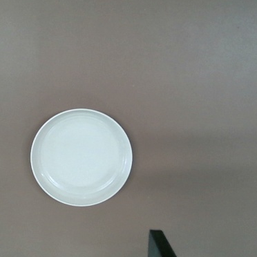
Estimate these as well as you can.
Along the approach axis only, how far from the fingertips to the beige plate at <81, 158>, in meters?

0.378 m or so.

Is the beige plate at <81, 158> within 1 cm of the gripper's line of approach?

no

